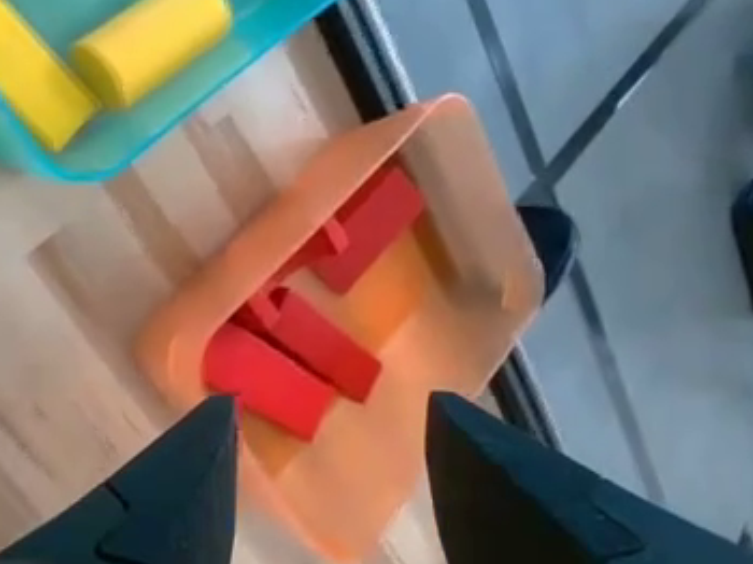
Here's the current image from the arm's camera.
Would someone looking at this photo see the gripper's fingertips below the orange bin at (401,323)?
yes

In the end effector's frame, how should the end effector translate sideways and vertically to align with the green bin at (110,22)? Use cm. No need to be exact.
left 7, up 6

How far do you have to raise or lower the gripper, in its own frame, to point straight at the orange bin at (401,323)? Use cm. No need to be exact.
down 9

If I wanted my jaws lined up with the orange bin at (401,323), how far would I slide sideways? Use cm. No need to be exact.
right 6

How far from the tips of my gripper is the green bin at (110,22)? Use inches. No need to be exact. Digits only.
8

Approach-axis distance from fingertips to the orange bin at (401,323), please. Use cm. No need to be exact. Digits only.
27

